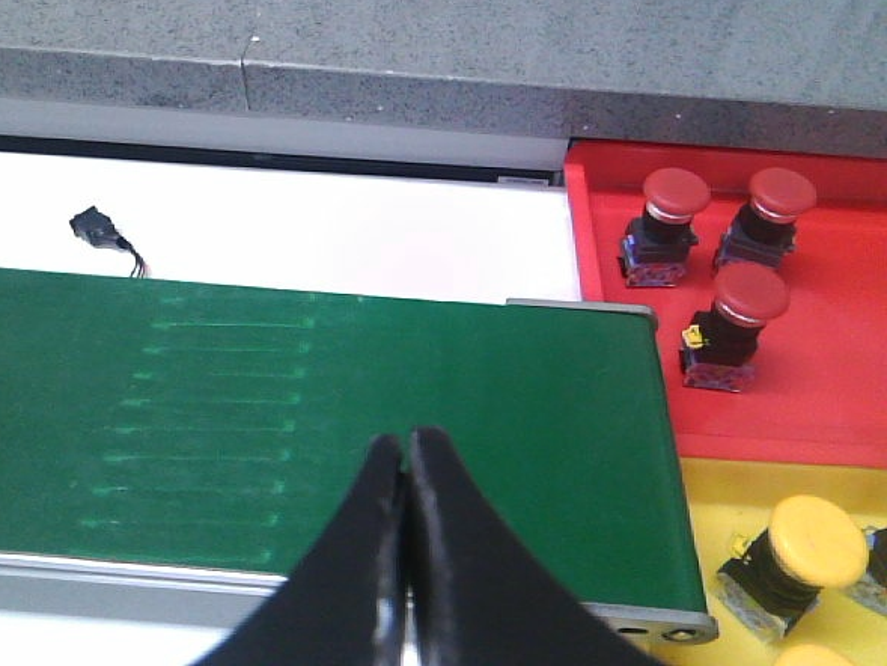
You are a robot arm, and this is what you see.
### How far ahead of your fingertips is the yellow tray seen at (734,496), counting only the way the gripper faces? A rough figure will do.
About 0.23 meters.

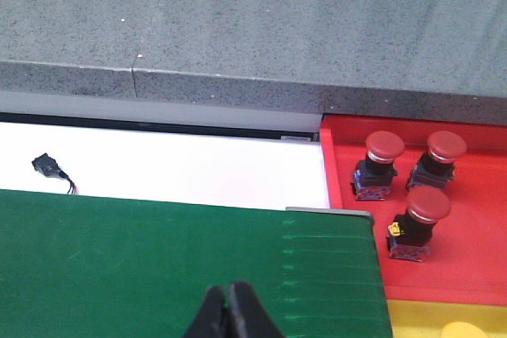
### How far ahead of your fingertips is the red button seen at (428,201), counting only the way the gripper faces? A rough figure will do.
About 0.27 meters.

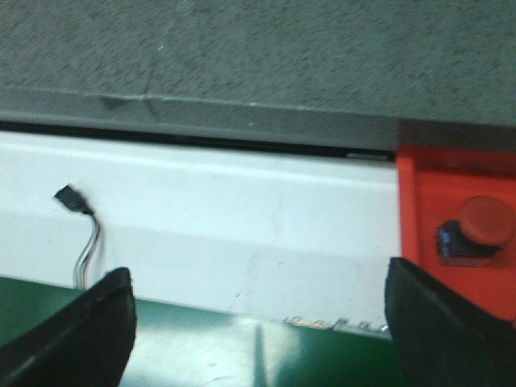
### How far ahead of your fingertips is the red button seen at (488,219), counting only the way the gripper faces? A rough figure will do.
About 0.16 meters.

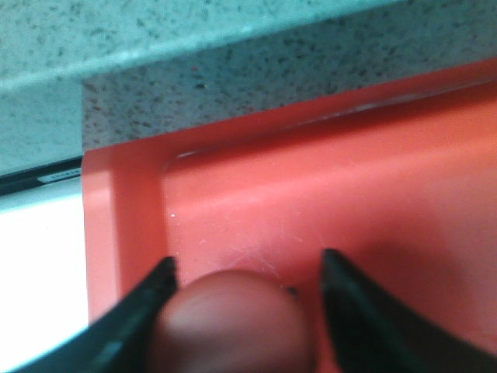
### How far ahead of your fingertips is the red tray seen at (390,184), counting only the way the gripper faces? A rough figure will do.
About 0.06 meters.

